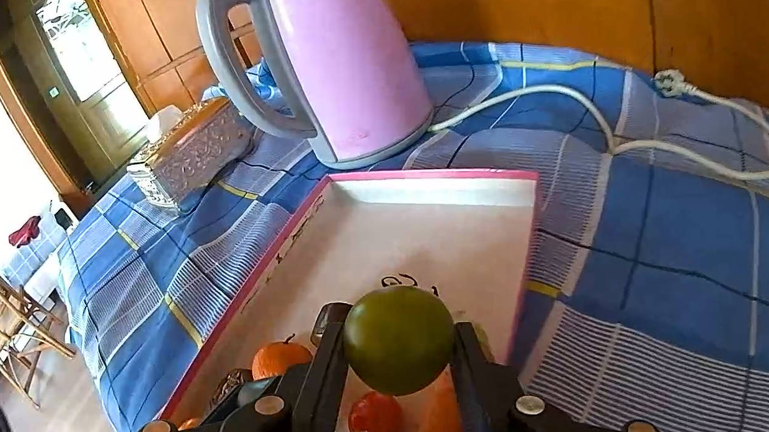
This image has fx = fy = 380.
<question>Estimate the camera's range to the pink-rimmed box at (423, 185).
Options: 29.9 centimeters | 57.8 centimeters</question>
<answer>29.9 centimeters</answer>
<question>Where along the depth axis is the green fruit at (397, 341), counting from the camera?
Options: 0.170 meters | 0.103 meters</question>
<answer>0.103 meters</answer>
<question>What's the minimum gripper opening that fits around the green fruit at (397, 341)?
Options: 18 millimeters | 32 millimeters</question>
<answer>32 millimeters</answer>
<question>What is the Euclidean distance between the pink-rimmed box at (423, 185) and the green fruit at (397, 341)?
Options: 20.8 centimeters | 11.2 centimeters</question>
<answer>20.8 centimeters</answer>
